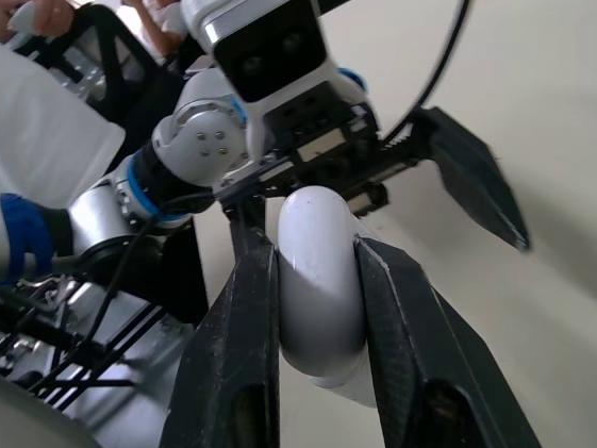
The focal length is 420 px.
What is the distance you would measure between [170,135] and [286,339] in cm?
22.2

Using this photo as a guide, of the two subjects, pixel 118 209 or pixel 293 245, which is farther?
pixel 118 209

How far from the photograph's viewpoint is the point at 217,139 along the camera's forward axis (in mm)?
265

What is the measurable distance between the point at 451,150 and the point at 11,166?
95.5cm

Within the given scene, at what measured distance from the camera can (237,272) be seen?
76 millimetres

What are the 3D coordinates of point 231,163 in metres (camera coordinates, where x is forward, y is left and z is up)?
(0.280, 0.046, 0.041)

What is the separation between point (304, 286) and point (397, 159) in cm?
11.8

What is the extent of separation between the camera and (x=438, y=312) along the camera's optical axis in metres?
0.07

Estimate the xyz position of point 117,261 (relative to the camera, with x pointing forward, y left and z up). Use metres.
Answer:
(0.310, 0.137, -0.028)

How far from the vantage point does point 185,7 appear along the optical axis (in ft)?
0.47

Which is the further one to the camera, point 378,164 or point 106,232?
point 106,232

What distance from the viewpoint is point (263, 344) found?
6.3cm

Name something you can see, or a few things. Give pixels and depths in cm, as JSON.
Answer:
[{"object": "case", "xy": [315, 277], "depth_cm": 8.3}]

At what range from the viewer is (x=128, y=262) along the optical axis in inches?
12.24

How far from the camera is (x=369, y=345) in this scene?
0.08 metres

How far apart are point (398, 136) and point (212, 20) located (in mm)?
93

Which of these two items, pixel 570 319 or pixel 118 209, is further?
pixel 118 209

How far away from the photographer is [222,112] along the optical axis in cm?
25.6
